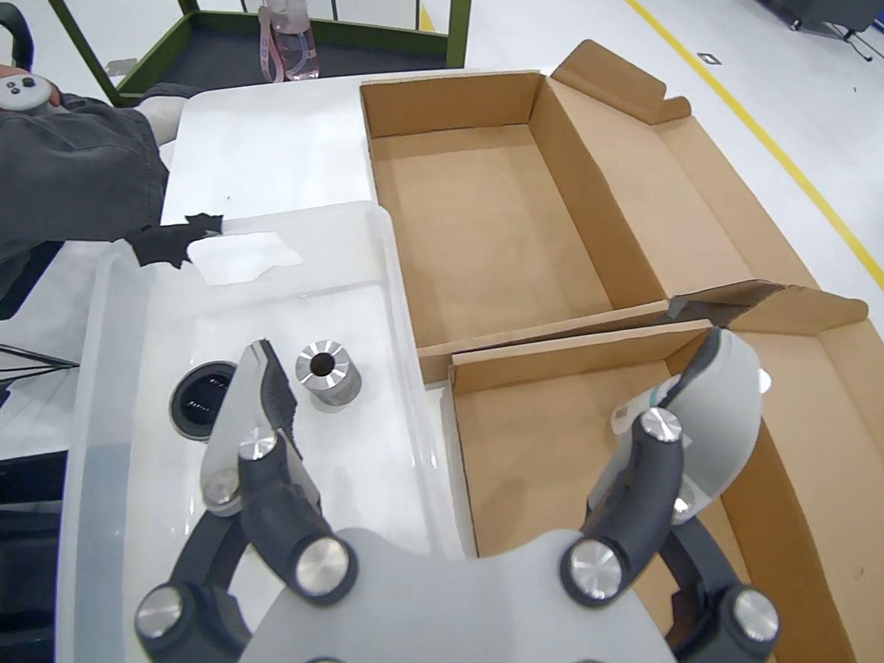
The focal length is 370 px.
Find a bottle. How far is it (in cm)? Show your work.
Pixel: (283, 14)
Edge pixels: (260, 20), (307, 15)
Apparent span = √((307 − 260)² + (20 − 15)²) = 47 px
True span ≈ 9.3 cm
Distance = focal length × true span / apparent span = 370 × 9.3 / 47 = 73.2 cm
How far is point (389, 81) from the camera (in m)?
0.39
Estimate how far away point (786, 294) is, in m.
0.27
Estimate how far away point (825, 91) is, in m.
1.93
